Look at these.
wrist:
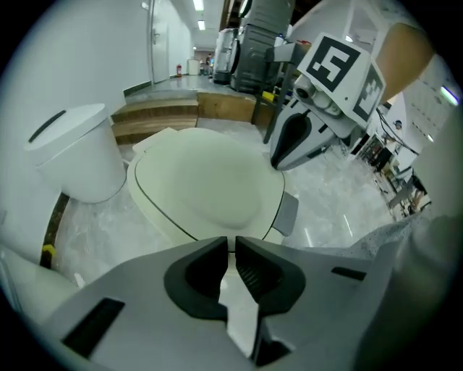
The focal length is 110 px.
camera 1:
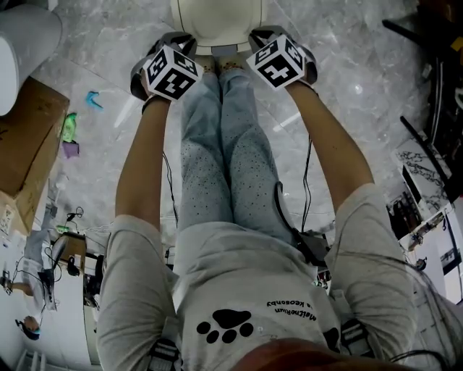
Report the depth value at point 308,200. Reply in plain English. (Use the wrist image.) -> I'd say 68.8 centimetres.
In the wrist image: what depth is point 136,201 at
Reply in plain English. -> That's 12.6 centimetres.
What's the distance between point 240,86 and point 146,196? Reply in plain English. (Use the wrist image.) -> I'd say 170.1 centimetres.
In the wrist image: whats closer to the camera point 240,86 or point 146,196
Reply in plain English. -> Point 146,196, by the look of it.
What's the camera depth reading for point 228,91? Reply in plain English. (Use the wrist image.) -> 121.0 centimetres, roughly.
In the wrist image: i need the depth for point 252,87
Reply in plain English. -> Estimated at 118.2 centimetres.
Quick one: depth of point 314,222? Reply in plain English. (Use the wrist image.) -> I'd estimate 58.7 centimetres.
